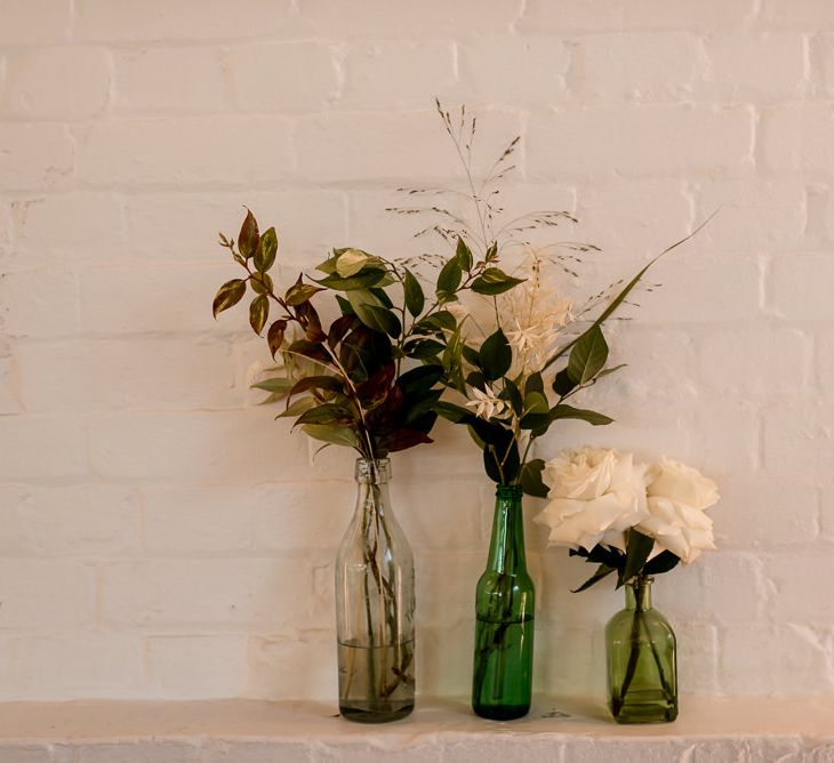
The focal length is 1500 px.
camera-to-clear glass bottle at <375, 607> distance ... 1.49 m
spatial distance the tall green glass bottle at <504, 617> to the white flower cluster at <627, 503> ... 0.17 m
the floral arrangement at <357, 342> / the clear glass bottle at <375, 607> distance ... 0.26 m
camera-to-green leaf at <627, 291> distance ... 1.48 m
